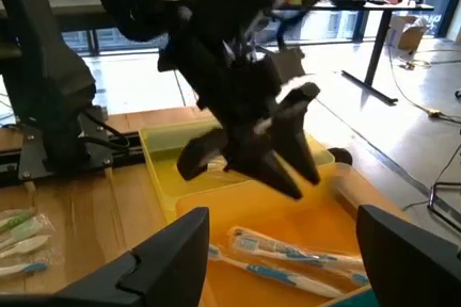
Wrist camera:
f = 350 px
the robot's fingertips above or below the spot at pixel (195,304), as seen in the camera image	above
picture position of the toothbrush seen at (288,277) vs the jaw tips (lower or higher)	lower
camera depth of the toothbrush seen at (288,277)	15.4 inches
